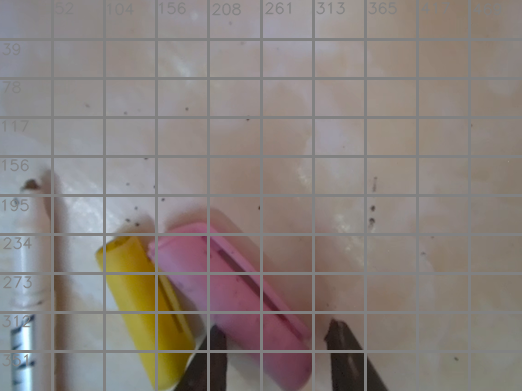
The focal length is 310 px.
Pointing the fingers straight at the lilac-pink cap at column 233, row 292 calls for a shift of 1.2 centimeters to the left and 1.7 centimeters up.
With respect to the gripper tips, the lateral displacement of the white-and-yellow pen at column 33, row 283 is 6.4 centimeters to the left.
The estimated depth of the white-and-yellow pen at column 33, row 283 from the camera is 8.2 centimeters.
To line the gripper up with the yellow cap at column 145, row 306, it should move 3.5 centimeters to the left and 1.7 centimeters up.
